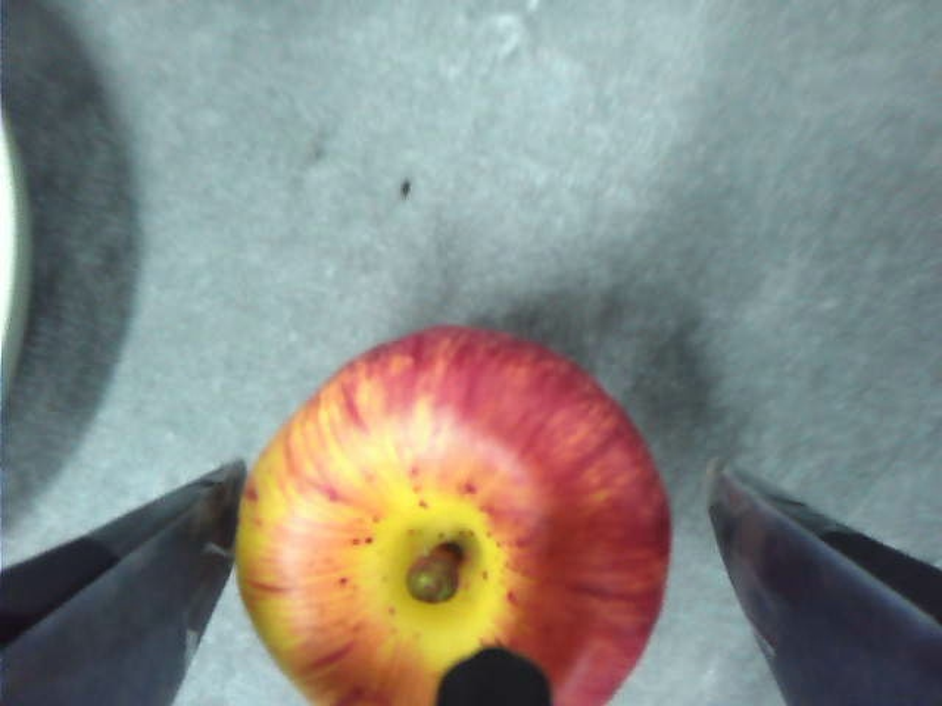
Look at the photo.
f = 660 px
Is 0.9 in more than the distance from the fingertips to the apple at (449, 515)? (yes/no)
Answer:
no
